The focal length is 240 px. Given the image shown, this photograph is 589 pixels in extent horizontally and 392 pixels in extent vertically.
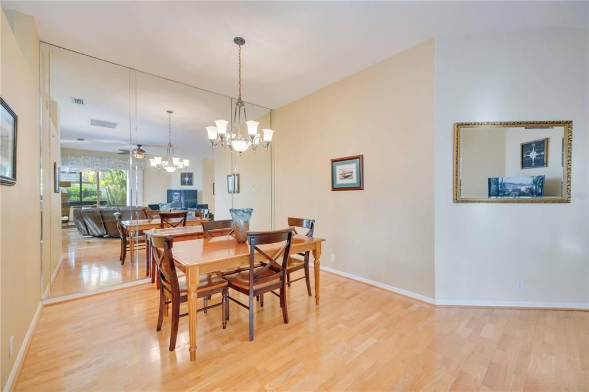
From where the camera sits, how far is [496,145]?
2645 mm

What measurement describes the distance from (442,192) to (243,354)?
253 centimetres

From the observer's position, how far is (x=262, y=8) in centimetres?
224

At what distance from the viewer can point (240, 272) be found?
256 cm

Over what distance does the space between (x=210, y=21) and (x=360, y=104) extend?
6.79 feet

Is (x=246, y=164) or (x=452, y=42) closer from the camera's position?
(x=452, y=42)

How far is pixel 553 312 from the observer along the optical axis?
2.52 metres

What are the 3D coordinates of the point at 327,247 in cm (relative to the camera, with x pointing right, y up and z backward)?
(53, -83, -390)

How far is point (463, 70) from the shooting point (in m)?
2.67

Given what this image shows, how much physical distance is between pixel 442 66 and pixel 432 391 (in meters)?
2.99

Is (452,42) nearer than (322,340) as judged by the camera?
No

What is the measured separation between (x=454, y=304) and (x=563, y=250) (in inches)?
48.9

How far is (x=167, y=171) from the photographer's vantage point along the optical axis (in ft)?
13.2

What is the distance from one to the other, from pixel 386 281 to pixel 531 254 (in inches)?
60.1

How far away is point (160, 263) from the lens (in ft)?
6.73

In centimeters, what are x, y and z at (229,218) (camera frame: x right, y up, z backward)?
(-132, -45, -492)

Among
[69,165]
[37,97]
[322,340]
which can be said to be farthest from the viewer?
[69,165]

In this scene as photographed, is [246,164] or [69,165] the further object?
[246,164]

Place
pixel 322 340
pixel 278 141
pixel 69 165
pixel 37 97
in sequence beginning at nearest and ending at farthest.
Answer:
pixel 322 340
pixel 37 97
pixel 69 165
pixel 278 141

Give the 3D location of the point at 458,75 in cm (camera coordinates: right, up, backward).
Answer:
(180, 133, -267)

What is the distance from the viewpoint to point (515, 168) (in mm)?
2611

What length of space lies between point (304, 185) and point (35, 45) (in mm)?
3641

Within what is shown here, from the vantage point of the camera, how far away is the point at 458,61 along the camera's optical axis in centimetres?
267
